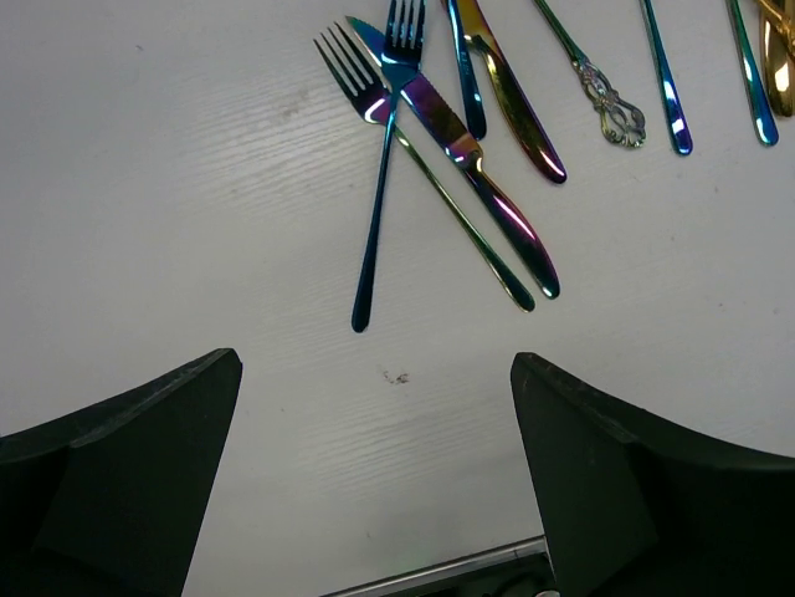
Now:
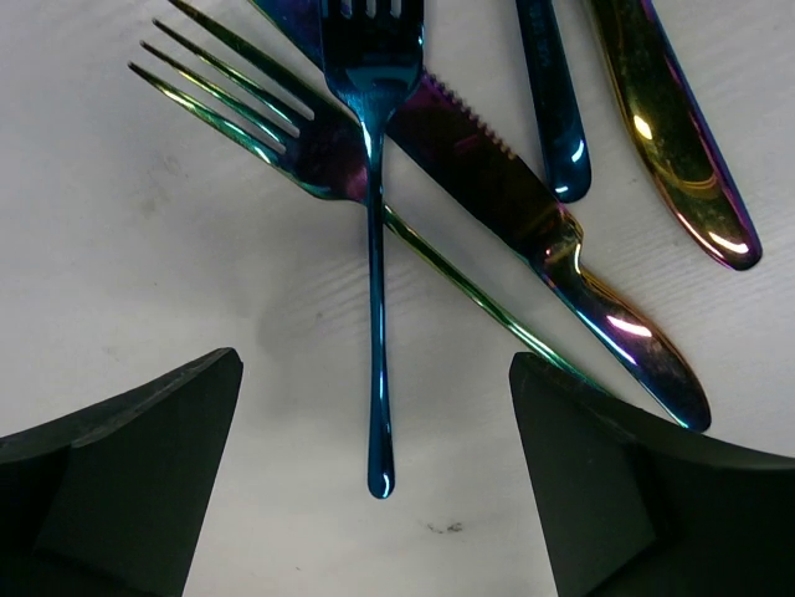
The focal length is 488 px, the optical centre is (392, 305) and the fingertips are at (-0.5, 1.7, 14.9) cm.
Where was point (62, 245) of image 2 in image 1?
[237, 126]
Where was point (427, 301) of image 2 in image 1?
[409, 183]
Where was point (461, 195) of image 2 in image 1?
[429, 126]
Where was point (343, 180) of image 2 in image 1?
[379, 113]
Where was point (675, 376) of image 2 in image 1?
[534, 248]
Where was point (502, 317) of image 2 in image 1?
[444, 195]
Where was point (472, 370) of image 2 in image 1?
[427, 231]
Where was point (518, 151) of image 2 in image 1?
[455, 110]
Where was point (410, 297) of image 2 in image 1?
[401, 180]
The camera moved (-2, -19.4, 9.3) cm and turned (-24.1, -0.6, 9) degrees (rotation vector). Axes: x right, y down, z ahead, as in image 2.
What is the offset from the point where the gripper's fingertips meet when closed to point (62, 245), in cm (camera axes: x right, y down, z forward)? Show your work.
In image 1: (237, 126)
Lens distortion: small
Corrected for the turn = (237, 126) rotated by (24.1, 0.6, -9) degrees = (146, -128)
Disparity in y = -128 - 245 = -373 px
Pixels from centre = -128 - 305 = -433 px
Depth = (focal length * move down - pixels from centre * move ahead) / disparity = (488 * (-19.4) - (-433) * 9.3) / (-373) = (-9467.2 - (-4026.9)) / (-373) = -5440.3 / (-373) = 14.6 cm
Right of the camera = (x - centre x) * depth / focal length = (62 - 392) * 14.6 / 488 = -9.9 cm
Down from the camera = (y - centre y) * depth / focal length = (245 - 305) * 14.6 / 488 = -1.8 cm
From the fingertips = (right, down, depth) - fingertips = (-9.9, -1.8, 14.6) - (-0.5, 1.7, 14.9) = (-9.4, -3.5, -0.3) cm
Between the fingers? no
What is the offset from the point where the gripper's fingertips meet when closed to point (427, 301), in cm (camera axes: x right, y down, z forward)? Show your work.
In image 1: (409, 183)
Lens distortion: small
Corrected for the turn = (409, 183) rotated by (24.1, 0.6, -9) degrees = (376, -79)
Disparity in y = -79 - 301 = -380 px
Pixels from centre = -79 - 305 = -384 px
Depth = (focal length * move down - pixels from centre * move ahead) / disparity = (488 * (-19.4) - (-384) * 9.3) / (-380) = (-9467.2 - (-3571.2)) / (-380) = -5896 / (-380) = 15.5 cm
Right of the camera = (x - centre x) * depth / focal length = (427 - 392) * 15.5 / 488 = 1.1 cm
Down from the camera = (y - centre y) * depth / focal length = (301 - 305) * 15.5 / 488 = -0.1 cm
From the fingertips = (right, down, depth) - fingertips = (1.1, -0.1, 15.5) - (-0.5, 1.7, 14.9) = (1.6, -1.8, 0.6) cm
Between the fingers? no
